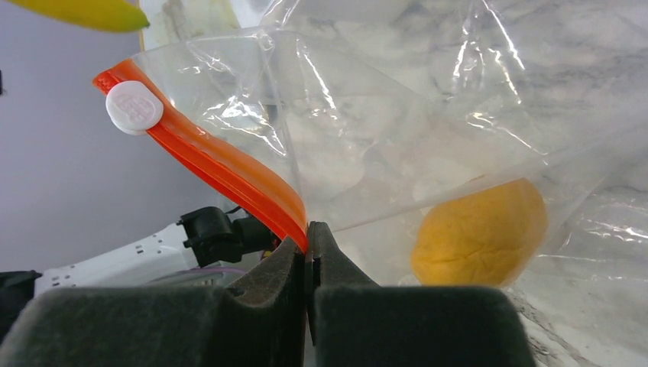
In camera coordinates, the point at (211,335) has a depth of 3.3 centimetres.
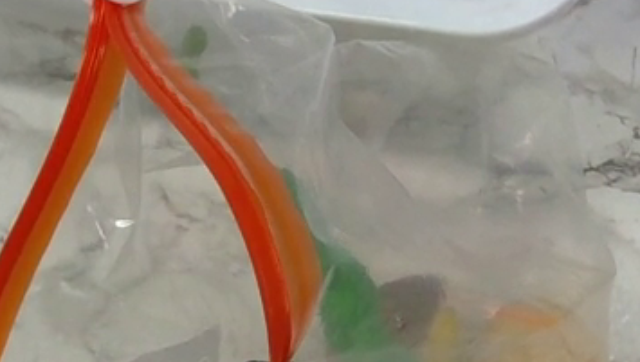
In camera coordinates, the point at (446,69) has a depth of 40.7 centimetres.
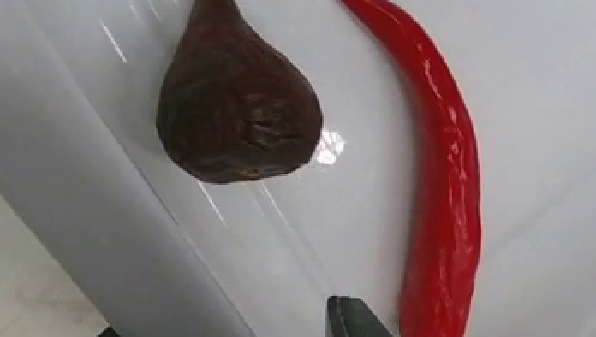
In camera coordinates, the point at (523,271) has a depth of 33.4 centimetres.
